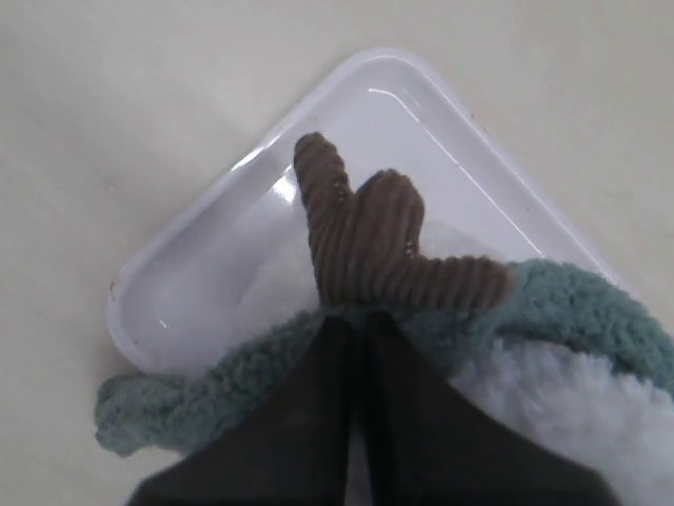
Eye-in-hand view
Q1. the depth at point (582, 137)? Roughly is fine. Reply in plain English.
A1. Somewhere near 27 centimeters.

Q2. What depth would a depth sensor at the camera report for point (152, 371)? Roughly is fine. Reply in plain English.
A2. 25 centimeters.

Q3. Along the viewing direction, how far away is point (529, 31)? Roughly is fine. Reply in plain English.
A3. It's roughly 26 centimeters from the lens.

